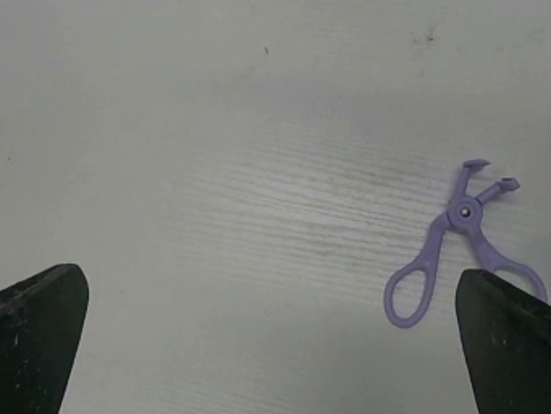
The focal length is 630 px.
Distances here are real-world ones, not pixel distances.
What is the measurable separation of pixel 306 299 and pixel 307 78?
12.7cm

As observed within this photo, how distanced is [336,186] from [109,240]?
136 millimetres

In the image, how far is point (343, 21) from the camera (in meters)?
0.369

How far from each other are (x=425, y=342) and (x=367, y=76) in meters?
0.152

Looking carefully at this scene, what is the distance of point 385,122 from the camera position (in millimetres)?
358

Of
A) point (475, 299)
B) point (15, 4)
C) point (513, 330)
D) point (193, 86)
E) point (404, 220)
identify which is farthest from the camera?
point (15, 4)

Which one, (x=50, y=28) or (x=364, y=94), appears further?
(x=50, y=28)

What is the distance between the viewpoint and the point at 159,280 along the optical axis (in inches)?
14.33

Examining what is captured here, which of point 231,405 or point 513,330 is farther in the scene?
point 231,405

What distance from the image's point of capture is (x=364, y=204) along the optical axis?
13.91 inches

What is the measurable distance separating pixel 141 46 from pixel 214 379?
0.661 feet

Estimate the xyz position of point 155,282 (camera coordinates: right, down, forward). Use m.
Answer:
(-0.068, 0.043, 0.364)

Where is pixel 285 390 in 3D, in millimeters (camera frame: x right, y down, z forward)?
(6, 101, 346)

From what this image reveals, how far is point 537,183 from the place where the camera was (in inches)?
13.46

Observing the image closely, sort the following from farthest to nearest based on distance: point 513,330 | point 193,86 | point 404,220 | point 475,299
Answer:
1. point 193,86
2. point 404,220
3. point 475,299
4. point 513,330

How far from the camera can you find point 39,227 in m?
0.379

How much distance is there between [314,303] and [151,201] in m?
0.112

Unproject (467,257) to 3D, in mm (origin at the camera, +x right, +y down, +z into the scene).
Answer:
(105, 28, 341)

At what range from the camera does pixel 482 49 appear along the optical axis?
1.166 feet

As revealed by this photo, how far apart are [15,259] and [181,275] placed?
103 millimetres

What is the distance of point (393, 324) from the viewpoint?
1.124 feet

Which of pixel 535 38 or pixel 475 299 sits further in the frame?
pixel 535 38

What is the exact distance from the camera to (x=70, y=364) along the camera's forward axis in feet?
0.468
